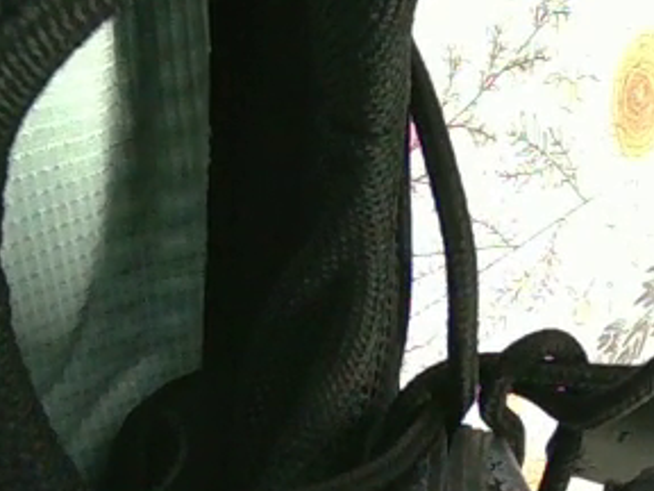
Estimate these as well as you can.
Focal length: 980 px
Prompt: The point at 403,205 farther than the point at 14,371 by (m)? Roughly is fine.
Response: The point at 403,205 sits 0.04 meters further back.

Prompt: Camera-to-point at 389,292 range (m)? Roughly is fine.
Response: Depth: 0.12 meters.

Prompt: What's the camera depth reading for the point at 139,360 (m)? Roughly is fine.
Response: Close to 0.15 meters.

